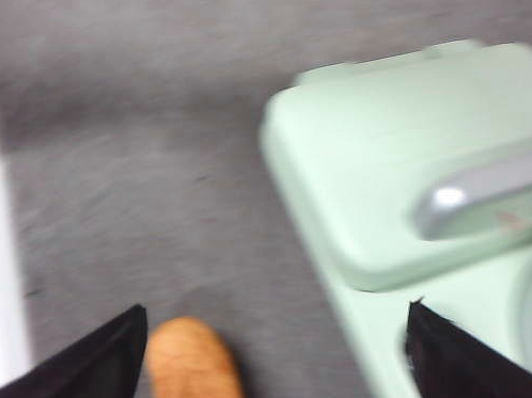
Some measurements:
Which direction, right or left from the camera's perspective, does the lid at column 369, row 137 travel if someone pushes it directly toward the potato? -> left
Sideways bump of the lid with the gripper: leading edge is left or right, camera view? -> right
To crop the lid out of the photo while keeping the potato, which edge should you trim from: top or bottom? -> top
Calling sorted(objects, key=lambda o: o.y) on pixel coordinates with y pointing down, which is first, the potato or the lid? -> the lid
